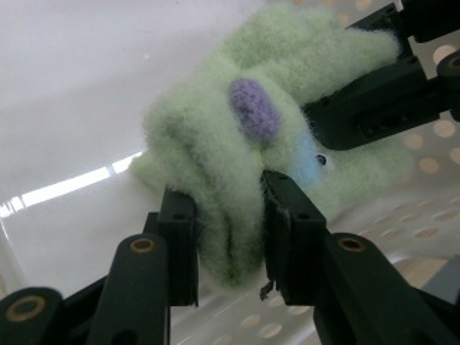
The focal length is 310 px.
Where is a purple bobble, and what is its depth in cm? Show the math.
Pixel: (252, 104)
Edges: (240, 80), (269, 139)
Size in the image = √((269 − 240)² + (139 − 80)²) = 66 px
Real size ≈ 1.9 cm
Depth = focal length × real size / size in the image = 310 × 1.9 / 66 = 8.9 cm
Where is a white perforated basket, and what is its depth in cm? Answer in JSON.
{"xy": [32, 78], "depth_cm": 15.0}
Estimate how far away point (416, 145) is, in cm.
16.4
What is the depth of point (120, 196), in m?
0.149
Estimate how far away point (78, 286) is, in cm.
13.3
